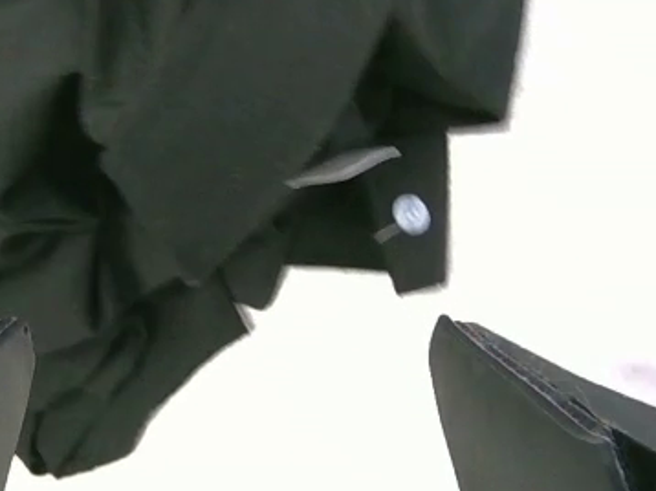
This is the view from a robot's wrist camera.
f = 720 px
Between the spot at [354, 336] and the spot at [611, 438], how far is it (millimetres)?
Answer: 189 mm
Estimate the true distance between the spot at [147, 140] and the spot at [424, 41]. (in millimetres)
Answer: 91 mm
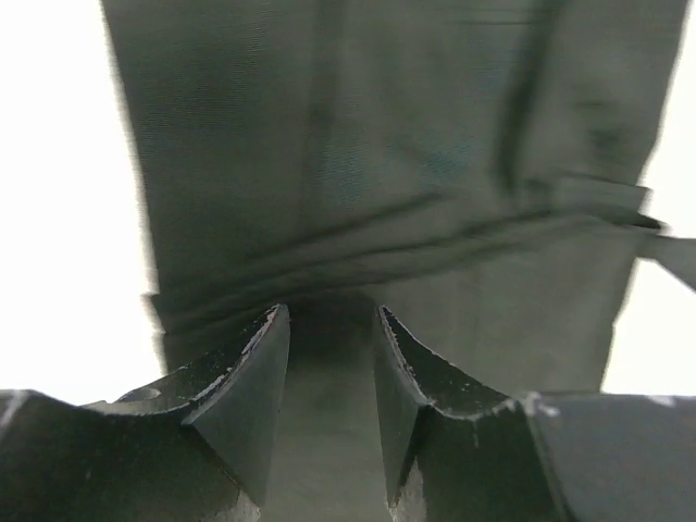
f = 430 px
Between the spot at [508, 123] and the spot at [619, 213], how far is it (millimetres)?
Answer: 88 mm
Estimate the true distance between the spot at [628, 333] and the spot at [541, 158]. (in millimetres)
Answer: 146 mm
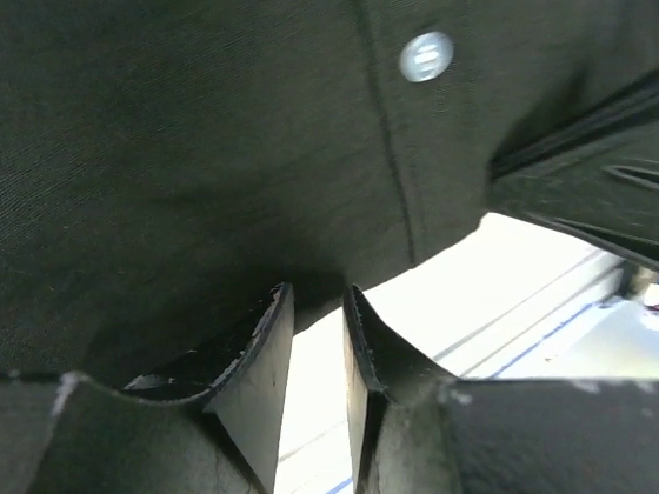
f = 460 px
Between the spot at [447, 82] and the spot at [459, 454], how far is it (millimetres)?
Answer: 129 mm
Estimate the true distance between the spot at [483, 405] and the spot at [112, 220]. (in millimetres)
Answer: 100 mm
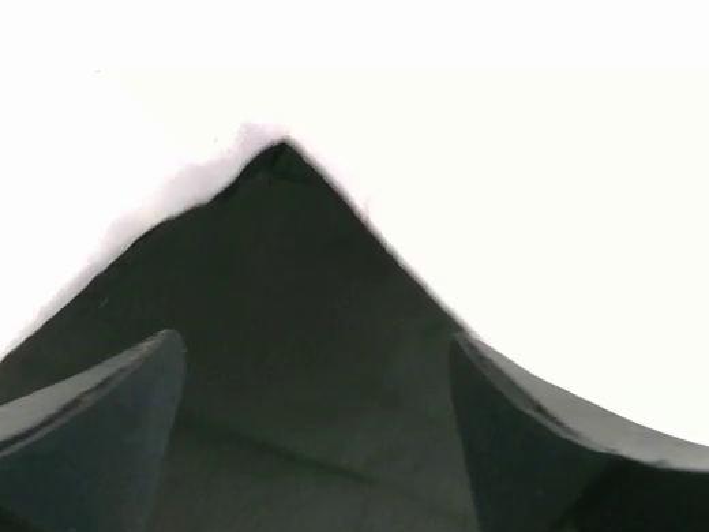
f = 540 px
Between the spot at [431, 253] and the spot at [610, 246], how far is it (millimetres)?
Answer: 94 mm
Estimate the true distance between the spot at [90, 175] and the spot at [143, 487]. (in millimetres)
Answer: 105 mm
